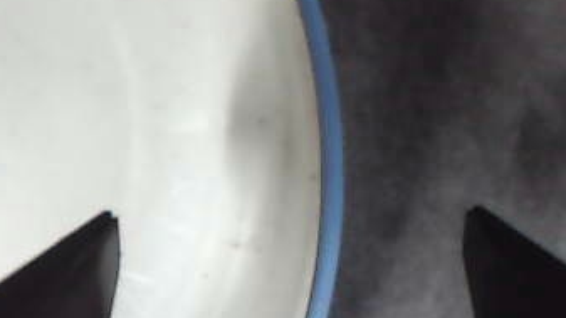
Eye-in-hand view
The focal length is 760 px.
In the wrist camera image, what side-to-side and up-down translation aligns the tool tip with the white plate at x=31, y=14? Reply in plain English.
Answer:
To point right at the white plate, I need to shift 0.057 m to the left and 0.020 m up.
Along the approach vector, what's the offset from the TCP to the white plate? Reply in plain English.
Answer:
The approach depth from the fingertips to the white plate is about 0.054 m.
